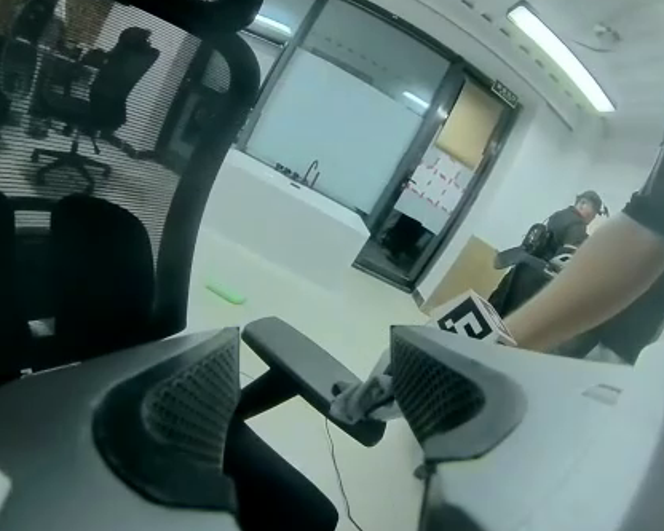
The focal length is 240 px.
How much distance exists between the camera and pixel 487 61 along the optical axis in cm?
167.9

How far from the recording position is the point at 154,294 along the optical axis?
31.5 centimetres

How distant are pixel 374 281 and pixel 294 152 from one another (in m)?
1.759

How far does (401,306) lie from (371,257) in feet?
2.147

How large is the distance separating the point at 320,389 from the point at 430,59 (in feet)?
9.992

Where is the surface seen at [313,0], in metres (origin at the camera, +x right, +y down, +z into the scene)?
(-0.166, -2.818, 1.601)

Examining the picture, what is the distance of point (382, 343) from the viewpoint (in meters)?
1.842

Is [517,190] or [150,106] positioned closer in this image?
[150,106]

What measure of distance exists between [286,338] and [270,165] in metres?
2.415

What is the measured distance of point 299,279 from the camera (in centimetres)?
202.1

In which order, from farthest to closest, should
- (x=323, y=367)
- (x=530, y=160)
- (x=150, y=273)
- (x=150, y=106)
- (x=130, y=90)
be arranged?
(x=530, y=160)
(x=323, y=367)
(x=150, y=273)
(x=150, y=106)
(x=130, y=90)

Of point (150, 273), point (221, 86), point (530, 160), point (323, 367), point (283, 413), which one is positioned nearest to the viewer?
point (221, 86)

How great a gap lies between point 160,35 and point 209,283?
53.32 inches

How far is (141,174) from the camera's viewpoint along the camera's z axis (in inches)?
9.25

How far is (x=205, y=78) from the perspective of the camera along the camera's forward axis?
0.235 meters

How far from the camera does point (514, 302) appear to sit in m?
0.956

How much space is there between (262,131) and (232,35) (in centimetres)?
237.4

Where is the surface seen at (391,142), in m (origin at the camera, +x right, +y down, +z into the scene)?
(0.661, -1.292, 2.301)

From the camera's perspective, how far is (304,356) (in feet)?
1.198

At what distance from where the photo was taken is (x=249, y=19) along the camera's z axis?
201 millimetres

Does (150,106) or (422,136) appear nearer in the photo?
(150,106)

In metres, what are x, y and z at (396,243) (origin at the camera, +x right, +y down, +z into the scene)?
(0.750, -0.245, 2.740)

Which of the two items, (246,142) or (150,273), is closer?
(150,273)
